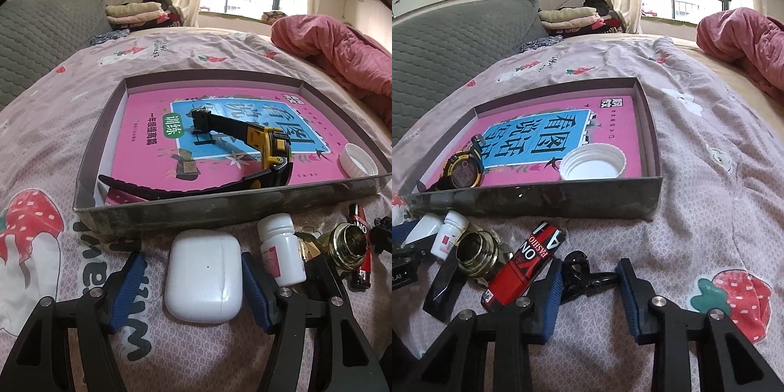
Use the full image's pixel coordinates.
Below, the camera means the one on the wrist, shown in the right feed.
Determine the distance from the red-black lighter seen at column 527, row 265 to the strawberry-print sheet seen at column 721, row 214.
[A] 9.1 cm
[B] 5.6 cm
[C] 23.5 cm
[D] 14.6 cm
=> [D]
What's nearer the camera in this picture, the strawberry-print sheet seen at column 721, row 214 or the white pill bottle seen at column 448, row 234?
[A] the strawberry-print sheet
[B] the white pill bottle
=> [A]
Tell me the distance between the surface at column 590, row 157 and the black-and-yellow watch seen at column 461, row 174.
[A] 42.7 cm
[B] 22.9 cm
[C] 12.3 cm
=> [C]
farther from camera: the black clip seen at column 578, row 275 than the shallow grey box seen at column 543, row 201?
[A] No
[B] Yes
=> [A]
